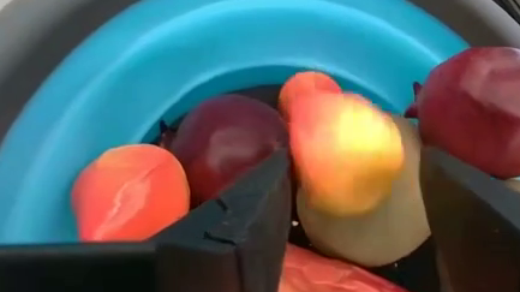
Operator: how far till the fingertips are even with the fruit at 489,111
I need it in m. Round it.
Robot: 0.01 meters.
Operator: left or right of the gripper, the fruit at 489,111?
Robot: Right.
